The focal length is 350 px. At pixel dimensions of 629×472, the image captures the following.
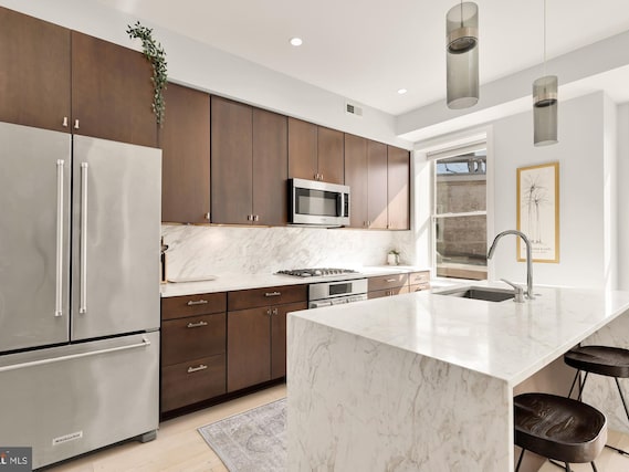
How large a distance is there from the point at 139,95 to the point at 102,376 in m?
1.73

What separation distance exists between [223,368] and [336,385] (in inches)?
58.5

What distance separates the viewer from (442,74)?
11.2 ft

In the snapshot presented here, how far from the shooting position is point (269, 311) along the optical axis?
112 inches

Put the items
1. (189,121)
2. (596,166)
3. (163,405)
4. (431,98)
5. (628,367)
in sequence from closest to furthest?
(628,367) < (163,405) < (189,121) < (596,166) < (431,98)

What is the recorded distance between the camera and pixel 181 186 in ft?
8.76

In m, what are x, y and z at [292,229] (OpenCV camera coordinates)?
(-0.24, -0.07, 3.86)

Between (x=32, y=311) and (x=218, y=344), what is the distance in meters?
1.14

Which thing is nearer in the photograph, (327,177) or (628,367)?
(628,367)

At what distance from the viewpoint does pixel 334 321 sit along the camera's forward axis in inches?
58.0

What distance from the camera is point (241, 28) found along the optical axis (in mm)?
2652

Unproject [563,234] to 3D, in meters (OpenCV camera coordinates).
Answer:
(2.37, -0.01, 3.42)

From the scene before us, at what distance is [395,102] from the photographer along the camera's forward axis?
411 centimetres

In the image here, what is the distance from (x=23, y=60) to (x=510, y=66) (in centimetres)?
369

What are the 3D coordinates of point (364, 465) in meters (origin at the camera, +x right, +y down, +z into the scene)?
(0.17, 0.80, 1.24)

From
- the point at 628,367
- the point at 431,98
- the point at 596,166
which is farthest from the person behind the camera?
the point at 431,98

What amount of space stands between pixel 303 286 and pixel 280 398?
0.90 m

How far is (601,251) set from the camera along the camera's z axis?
3176 mm

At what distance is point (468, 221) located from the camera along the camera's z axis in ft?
14.6

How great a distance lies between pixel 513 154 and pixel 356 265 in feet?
7.06

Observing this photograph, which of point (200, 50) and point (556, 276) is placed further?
point (556, 276)

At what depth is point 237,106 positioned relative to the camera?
3039mm

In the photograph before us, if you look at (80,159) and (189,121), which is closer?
(80,159)
